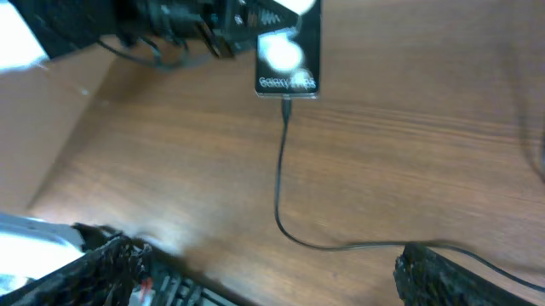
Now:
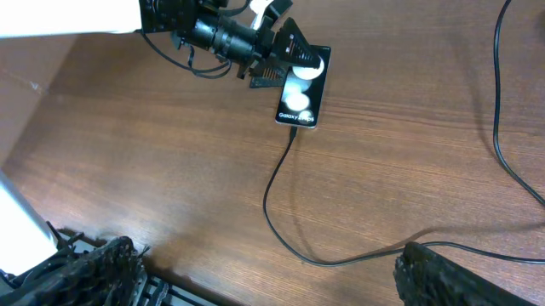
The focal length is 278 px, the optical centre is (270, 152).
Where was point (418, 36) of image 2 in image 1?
[462, 46]
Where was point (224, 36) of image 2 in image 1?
moved
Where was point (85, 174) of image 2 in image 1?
[125, 176]
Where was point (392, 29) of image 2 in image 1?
[434, 39]
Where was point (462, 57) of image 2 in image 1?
[512, 68]
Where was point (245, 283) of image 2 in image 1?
[276, 291]
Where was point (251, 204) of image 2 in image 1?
[283, 212]
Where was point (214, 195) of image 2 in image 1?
[246, 201]
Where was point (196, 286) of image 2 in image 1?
[227, 290]
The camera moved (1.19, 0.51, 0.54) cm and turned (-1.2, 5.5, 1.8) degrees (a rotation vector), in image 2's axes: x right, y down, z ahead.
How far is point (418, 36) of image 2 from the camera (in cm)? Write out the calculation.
Match in image 1: (462, 46)
Lens distortion: small
Without the rotation = (462, 46) rotated by (1.2, -5.5, -1.8) degrees = (423, 40)
Disparity in x = 423 - 418 = 5 px, too small to triangulate
Depth ≈ 45.7 cm
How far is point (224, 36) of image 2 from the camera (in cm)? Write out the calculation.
Match in image 1: it moved, so can't triangulate
Depth ≈ 38.4 cm
